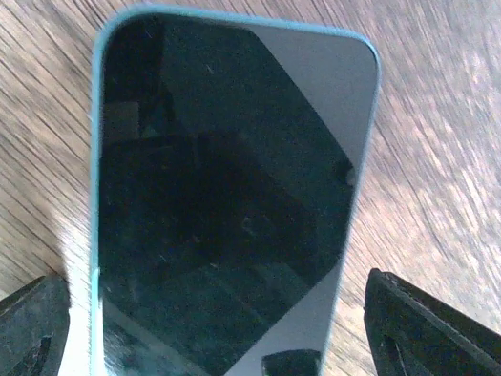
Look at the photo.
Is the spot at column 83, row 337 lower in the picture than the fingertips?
yes

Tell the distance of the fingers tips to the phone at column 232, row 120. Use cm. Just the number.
4.5

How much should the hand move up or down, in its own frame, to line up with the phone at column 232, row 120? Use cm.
4.2 up

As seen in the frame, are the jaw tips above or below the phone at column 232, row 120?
below

